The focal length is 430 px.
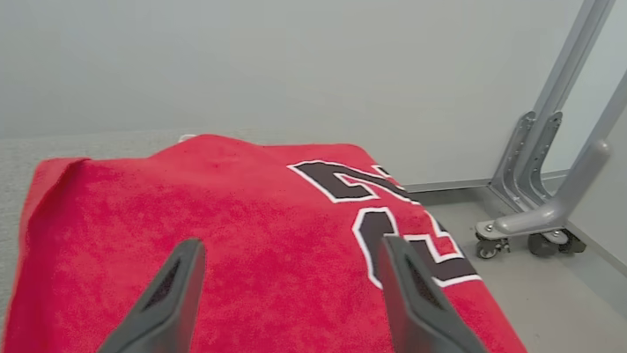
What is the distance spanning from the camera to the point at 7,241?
231 mm

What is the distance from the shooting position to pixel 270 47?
0.684 meters

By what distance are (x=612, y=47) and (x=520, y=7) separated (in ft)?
0.779

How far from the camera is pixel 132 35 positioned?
0.603 m

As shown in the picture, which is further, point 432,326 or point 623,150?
point 623,150

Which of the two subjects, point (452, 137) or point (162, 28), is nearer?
point (162, 28)

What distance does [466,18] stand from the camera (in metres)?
0.779

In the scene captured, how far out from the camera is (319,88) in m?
0.753

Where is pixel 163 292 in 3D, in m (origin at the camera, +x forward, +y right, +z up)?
(0.087, -0.032, -0.024)

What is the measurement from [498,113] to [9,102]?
884 mm

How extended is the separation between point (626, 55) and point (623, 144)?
0.250m

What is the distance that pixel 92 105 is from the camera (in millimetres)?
634

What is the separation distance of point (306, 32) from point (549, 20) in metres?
0.480

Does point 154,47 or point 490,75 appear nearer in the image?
point 154,47

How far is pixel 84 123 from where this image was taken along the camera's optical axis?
643 mm

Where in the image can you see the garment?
(251,298)

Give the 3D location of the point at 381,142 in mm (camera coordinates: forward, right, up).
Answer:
(868, 131, 68)

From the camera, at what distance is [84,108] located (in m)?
0.633
